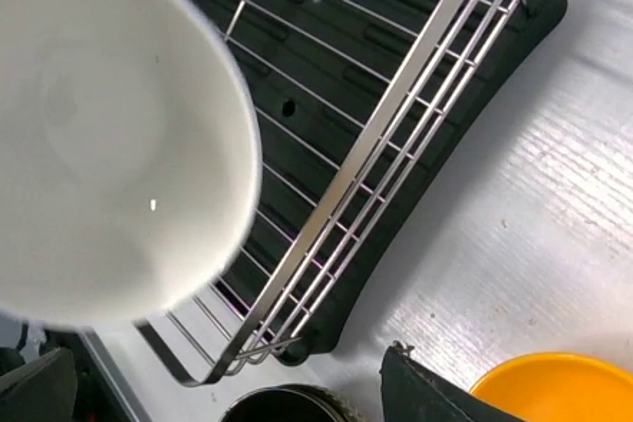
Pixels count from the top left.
lateral move to align with the orange bowl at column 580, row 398 (cm; count left as positive):
-18.7
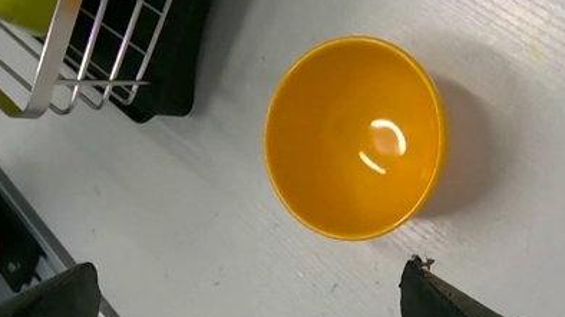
lateral move to align with the small orange bowl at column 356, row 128 (cm; count left as positive):
-5.9
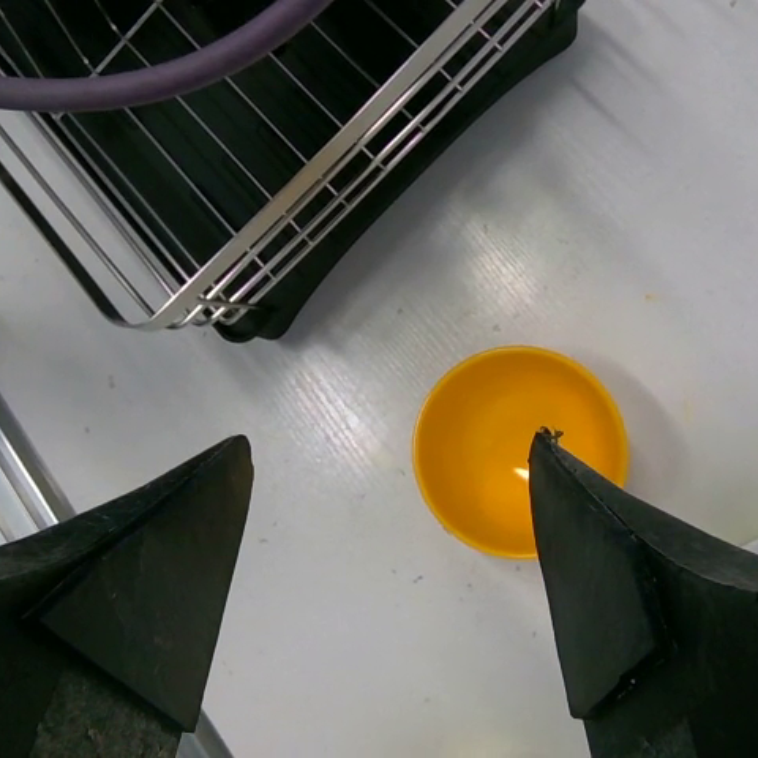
lateral move to align with the small orange bowl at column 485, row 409 (cm; use signs: + is left):
-4.8
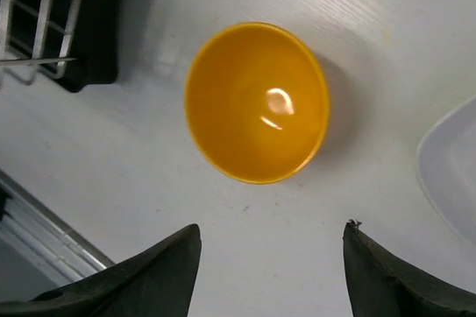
lateral move to align with the small orange bowl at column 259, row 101 (cm; count left as positive):
1.5
